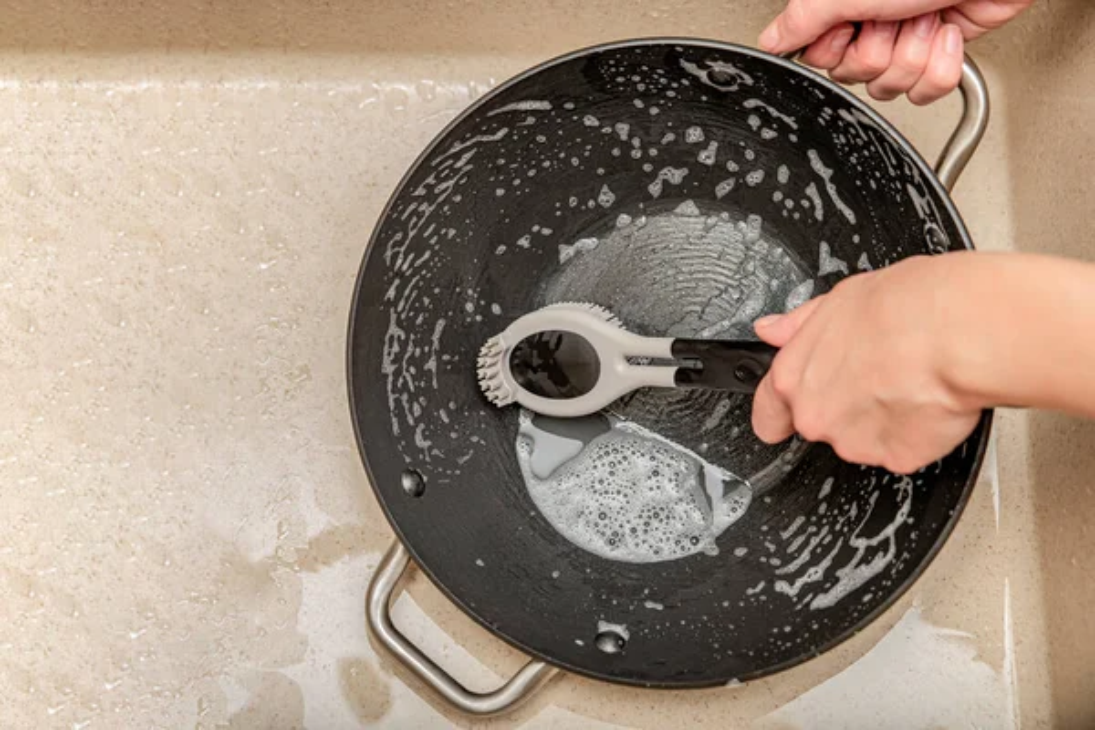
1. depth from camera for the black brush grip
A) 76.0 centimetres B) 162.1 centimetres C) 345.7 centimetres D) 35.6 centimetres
A) 76.0 centimetres
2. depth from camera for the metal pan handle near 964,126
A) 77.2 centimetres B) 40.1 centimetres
A) 77.2 centimetres
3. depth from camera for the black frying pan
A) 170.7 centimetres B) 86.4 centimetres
B) 86.4 centimetres
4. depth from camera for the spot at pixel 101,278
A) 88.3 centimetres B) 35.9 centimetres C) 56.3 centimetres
A) 88.3 centimetres
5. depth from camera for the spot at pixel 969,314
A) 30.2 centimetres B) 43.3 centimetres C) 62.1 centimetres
C) 62.1 centimetres
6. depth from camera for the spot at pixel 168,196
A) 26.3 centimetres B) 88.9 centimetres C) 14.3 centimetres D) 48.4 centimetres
B) 88.9 centimetres
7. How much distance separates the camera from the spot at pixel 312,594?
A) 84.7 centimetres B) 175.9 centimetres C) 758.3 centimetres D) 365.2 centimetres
A) 84.7 centimetres
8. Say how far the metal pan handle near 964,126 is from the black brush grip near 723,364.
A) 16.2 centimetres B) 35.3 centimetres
A) 16.2 centimetres
